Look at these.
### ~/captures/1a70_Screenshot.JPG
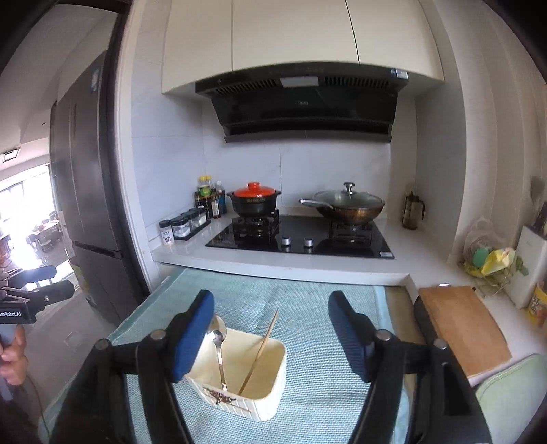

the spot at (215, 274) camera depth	74.9 centimetres
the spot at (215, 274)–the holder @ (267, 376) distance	47.1 centimetres
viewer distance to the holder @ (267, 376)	34.0 centimetres
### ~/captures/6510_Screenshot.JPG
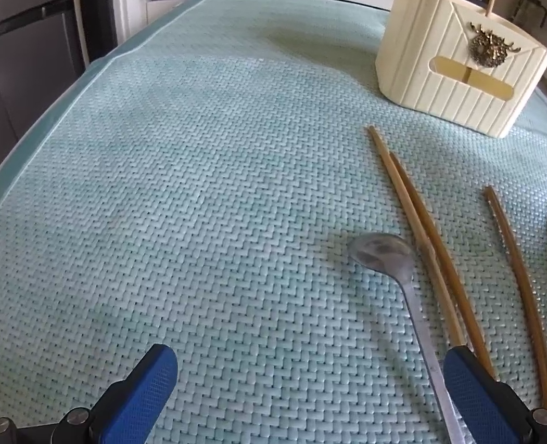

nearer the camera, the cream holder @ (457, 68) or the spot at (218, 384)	The spot at (218, 384)
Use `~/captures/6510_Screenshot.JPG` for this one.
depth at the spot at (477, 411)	6.8 centimetres
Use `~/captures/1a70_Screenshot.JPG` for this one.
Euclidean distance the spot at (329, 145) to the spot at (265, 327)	94.0 centimetres
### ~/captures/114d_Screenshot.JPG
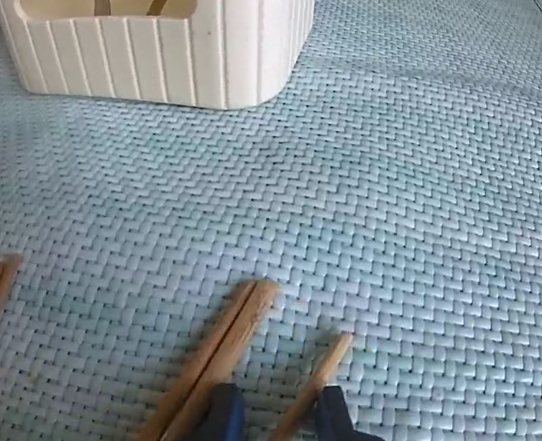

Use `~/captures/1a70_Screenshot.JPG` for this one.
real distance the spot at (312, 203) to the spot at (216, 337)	46.8 centimetres
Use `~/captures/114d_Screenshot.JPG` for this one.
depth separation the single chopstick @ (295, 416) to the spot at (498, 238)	4.9 centimetres
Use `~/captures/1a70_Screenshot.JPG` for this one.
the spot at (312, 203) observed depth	63.8 centimetres
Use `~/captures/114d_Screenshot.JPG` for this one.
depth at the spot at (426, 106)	21.8 centimetres
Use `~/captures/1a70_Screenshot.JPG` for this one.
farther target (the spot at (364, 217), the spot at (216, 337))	The spot at (364, 217)
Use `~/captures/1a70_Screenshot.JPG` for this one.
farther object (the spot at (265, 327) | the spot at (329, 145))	The spot at (329, 145)
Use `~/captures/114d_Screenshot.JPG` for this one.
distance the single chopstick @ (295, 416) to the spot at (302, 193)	8.8 centimetres
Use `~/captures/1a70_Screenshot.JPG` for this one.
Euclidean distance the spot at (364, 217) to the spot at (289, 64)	66.6 centimetres
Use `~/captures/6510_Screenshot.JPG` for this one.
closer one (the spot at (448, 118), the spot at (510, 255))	The spot at (510, 255)
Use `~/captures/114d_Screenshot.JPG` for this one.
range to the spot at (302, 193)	17.5 centimetres
